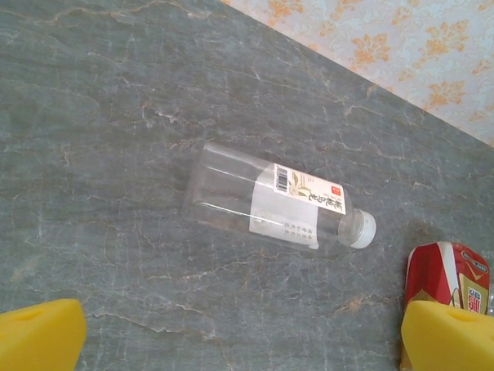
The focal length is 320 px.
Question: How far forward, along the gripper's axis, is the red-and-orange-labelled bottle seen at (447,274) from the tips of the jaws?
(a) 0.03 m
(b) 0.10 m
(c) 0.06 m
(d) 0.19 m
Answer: d

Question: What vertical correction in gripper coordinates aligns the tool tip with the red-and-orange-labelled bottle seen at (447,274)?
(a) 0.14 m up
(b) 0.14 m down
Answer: b

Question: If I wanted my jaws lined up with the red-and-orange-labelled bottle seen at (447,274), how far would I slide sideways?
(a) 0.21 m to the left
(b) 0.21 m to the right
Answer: b

